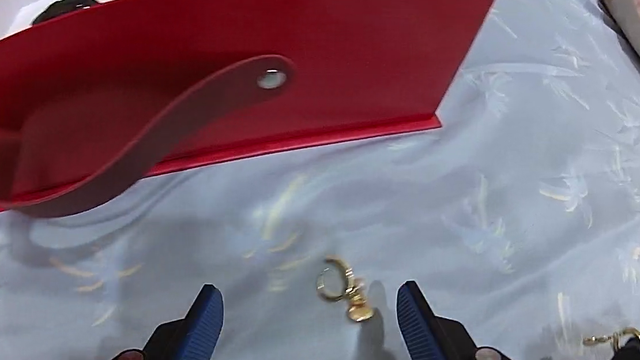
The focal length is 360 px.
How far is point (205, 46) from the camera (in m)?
0.11
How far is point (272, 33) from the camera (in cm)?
11.6
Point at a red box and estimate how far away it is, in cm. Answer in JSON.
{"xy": [204, 63], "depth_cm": 11.9}
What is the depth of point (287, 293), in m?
0.14
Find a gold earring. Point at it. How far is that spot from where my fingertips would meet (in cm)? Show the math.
Where the fingertips would meet: at (307, 287), depth ≈ 13.1 cm
Gold earring: at (343, 291), depth ≈ 14.2 cm
Ahead = object depth - fingertip depth = 14.2 - 13.1 = 1.1 cm
Right of the fingertips ≈ 1.5 cm
Down from the fingertips ≈ 0.5 cm
Total distance = √(ahead² + right² + down²) = √(1.1² + 1.5² + 0.5²) = 1.9 cm
